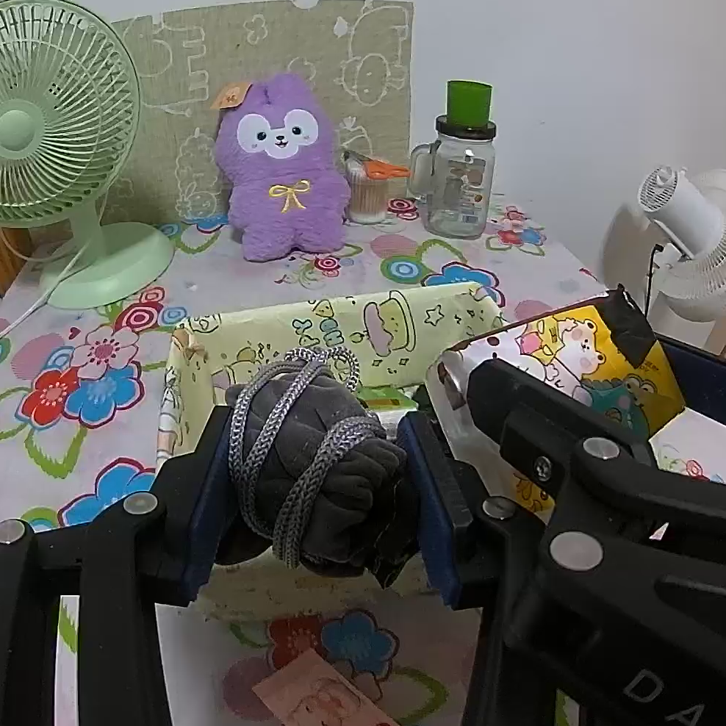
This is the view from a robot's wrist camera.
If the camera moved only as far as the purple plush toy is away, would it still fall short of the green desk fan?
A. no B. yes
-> A
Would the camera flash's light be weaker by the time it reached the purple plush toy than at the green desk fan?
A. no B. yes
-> B
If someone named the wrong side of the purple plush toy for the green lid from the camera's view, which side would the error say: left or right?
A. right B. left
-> B
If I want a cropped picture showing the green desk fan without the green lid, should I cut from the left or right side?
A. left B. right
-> B
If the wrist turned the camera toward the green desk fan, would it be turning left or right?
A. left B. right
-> A
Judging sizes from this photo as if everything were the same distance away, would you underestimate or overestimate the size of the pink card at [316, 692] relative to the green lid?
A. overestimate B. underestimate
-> A
